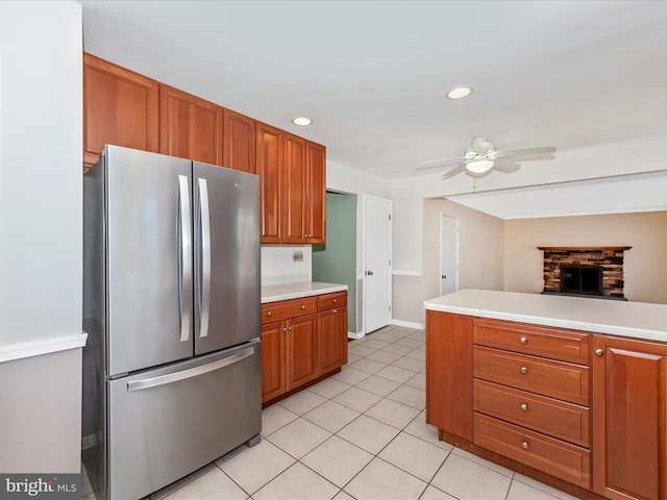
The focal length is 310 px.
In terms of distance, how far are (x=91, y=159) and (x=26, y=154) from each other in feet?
1.52

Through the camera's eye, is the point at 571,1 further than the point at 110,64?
No

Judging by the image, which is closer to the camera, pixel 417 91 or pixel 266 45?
pixel 266 45

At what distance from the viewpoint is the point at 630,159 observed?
321 centimetres

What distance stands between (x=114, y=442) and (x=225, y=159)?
1891 millimetres

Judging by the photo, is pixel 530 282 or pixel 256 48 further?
pixel 530 282

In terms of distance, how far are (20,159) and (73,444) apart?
4.23 feet

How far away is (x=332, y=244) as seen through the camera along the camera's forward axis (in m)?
4.60

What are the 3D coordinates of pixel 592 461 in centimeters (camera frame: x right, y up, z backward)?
(131, -107, -158)

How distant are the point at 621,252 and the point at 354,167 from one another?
5.97 meters

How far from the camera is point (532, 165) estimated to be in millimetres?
3715

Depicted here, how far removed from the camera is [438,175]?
4.54 metres

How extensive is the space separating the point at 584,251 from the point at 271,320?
7.24 metres

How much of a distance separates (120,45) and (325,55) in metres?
1.12

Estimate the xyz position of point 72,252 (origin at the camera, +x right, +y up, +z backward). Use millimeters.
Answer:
(-1211, -12, -1447)

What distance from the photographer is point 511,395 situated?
5.98 ft

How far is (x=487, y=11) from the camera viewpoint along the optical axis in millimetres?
1456

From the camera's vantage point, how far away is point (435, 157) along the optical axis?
12.6 ft

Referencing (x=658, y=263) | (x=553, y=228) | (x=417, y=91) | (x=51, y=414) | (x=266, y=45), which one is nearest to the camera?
(x=51, y=414)

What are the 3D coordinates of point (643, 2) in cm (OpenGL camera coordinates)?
(140, 112, -141)

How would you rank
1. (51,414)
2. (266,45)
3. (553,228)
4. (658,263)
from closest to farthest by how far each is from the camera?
(51,414)
(266,45)
(658,263)
(553,228)

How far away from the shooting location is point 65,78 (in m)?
1.44

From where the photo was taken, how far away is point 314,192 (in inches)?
129
